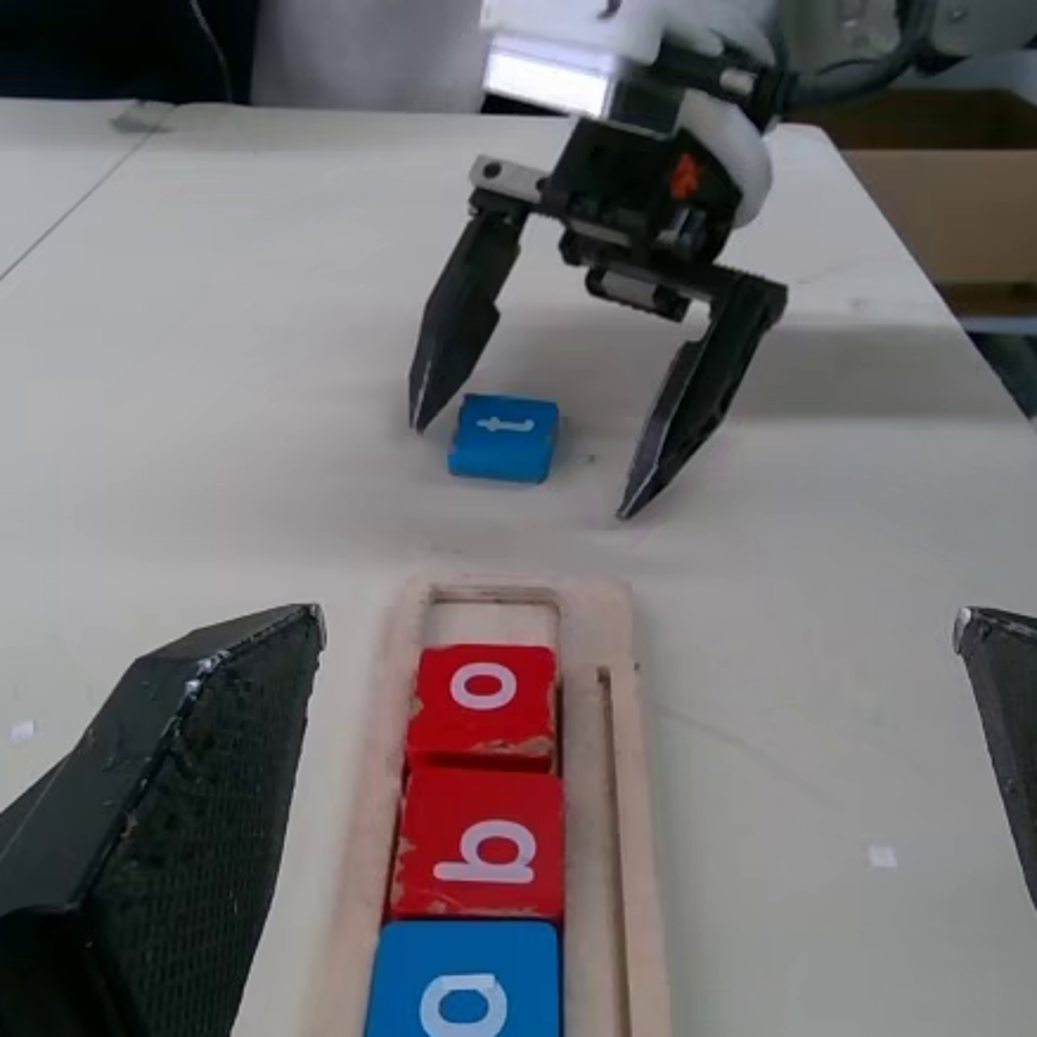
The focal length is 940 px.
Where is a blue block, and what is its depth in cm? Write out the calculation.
Pixel: (465, 1012)
Opposite edges: (368, 1021), (559, 1021)
Apparent size = 559 - 368 = 191 px
Real size: about 3.1 cm
Depth = focal length * real size / apparent size = 940 * 3.1 / 191 = 15.3 cm
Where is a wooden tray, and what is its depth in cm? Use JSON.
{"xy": [616, 1016], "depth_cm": 15.8}
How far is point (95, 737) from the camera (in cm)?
6.9
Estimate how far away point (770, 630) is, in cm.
23.7
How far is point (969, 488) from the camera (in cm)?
28.9
